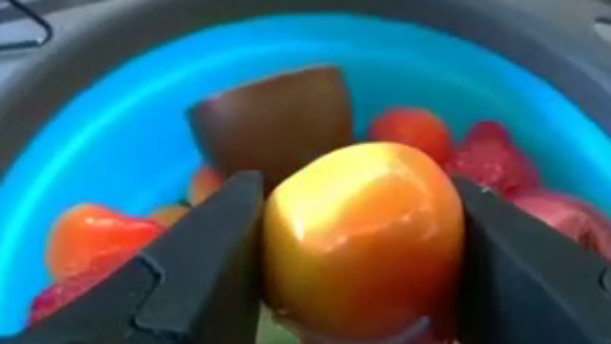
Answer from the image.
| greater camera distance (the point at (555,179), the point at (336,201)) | point at (555,179) |
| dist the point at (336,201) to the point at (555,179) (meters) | 0.13 |
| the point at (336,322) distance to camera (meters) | 0.09 |
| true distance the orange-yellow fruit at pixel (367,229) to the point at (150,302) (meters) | 0.03 |
